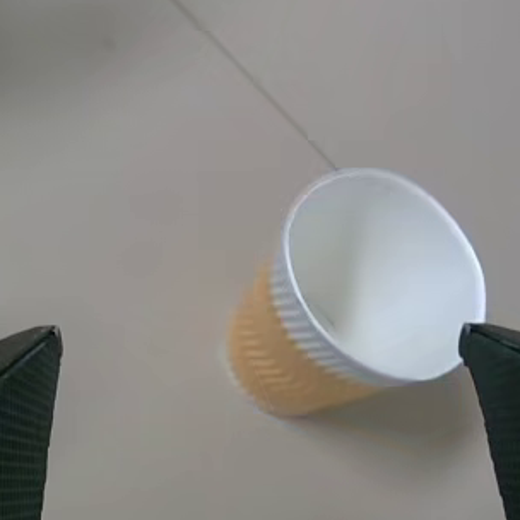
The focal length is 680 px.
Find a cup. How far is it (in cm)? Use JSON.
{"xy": [366, 293], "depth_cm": 27.0}
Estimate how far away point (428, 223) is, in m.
0.25
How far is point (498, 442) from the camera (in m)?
0.09
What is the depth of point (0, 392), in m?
0.08
